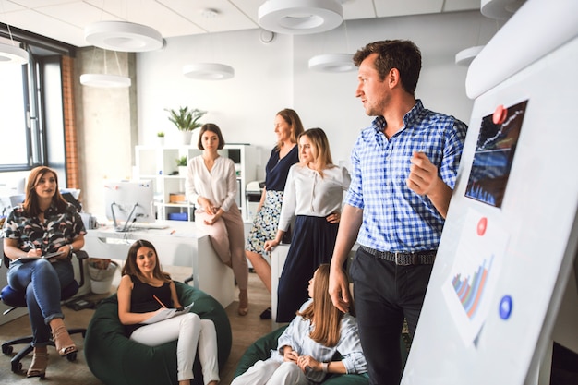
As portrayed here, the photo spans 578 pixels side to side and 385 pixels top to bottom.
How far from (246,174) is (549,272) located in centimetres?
457

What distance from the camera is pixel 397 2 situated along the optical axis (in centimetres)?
405

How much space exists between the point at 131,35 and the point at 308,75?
2.58m

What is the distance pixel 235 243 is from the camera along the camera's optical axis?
3.57m

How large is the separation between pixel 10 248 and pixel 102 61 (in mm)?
3656

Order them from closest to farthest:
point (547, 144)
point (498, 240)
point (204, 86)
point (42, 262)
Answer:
point (547, 144)
point (498, 240)
point (42, 262)
point (204, 86)

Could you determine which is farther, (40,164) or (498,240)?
(40,164)

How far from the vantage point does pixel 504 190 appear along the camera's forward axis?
643mm

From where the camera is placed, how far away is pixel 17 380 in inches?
98.0

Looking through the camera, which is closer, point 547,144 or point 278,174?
point 547,144

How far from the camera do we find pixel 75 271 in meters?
4.00

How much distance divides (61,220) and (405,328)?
99.5 inches

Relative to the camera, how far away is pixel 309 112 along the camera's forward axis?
16.2 feet

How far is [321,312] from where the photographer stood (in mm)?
2154

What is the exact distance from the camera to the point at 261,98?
529 cm

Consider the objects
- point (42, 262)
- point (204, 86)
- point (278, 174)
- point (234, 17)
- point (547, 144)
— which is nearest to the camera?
point (547, 144)

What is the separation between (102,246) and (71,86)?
334 centimetres

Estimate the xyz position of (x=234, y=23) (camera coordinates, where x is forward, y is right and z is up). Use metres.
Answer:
(4.71, -0.62, 1.93)

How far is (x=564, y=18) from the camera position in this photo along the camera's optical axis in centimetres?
51

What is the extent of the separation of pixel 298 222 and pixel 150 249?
1.00 m

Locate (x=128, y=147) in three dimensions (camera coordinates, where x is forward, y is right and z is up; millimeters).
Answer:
(5691, -2212, 625)

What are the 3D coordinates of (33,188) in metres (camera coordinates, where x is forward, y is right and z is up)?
(2.88, -1.78, 0.03)

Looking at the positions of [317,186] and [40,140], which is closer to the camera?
[317,186]
